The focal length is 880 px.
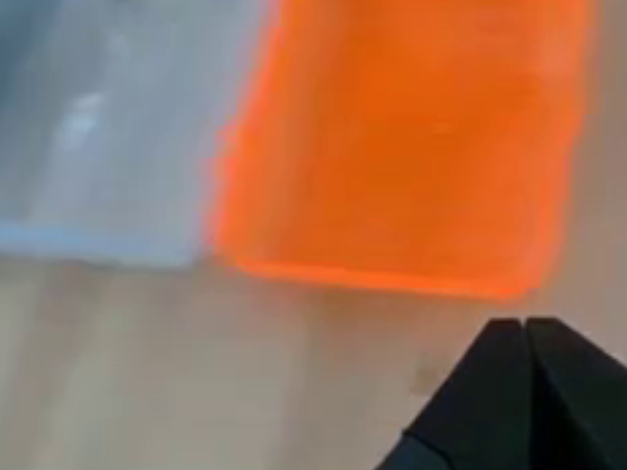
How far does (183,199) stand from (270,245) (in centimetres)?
5.1

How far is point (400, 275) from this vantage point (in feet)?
1.136

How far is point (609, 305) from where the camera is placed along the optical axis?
330 millimetres

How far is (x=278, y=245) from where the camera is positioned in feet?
1.230

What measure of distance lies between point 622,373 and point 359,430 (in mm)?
256

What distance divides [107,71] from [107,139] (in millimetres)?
41

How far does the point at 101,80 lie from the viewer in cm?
44.5

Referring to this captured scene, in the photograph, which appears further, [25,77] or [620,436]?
[25,77]

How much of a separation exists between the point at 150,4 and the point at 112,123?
7.4 centimetres

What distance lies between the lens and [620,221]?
1.134 ft

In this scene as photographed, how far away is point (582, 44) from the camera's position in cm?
38.9

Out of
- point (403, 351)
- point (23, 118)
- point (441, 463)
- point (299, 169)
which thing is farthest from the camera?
point (23, 118)

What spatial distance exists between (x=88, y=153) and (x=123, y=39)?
0.219 feet

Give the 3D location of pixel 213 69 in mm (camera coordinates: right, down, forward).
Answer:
(-46, -80, 432)

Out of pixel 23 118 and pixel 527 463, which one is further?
pixel 23 118

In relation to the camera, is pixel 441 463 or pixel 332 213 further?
pixel 332 213

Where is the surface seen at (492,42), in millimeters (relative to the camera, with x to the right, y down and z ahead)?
(83, -89, 399)

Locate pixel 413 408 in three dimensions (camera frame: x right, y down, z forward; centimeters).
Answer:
(3.9, 6.5, 33.2)

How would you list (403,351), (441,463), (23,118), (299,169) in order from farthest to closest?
(23,118) → (299,169) → (403,351) → (441,463)

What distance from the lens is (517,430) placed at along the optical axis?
0.072 m

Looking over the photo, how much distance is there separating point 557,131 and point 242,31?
165mm

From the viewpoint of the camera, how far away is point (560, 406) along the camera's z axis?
8.0cm

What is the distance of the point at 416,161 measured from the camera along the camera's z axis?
37.8cm
